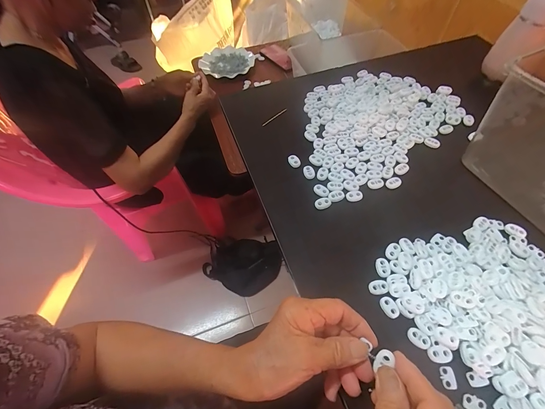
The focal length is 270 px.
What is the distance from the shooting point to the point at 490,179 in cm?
37.8

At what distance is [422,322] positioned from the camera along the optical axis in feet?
0.913

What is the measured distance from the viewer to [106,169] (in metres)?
0.621

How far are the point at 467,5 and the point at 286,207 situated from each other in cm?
66.6

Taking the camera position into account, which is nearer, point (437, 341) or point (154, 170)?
point (437, 341)

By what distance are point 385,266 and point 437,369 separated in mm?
107

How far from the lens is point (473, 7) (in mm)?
593

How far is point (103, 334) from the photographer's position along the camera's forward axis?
294 millimetres

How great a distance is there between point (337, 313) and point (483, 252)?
0.210m

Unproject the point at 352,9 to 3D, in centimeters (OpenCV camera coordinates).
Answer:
(30.9, -75.7, 103.2)

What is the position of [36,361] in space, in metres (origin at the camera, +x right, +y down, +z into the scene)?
(-0.198, 0.131, 0.222)

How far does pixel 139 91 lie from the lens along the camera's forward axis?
0.895 meters

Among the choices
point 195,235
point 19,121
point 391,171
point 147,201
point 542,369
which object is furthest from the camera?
point 195,235

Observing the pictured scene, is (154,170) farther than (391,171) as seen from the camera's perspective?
Yes

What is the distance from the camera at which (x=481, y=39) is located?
0.593m

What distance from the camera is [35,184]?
650 millimetres

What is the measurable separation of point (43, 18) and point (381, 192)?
0.831m

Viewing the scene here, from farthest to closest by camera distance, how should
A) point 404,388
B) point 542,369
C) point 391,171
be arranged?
point 391,171 → point 542,369 → point 404,388

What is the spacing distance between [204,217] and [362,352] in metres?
0.888

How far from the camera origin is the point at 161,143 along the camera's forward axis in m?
0.702

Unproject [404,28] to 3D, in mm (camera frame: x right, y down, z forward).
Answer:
(404, -538, 815)

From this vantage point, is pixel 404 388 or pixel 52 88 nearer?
pixel 404 388

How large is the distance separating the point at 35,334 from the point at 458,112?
0.636 meters
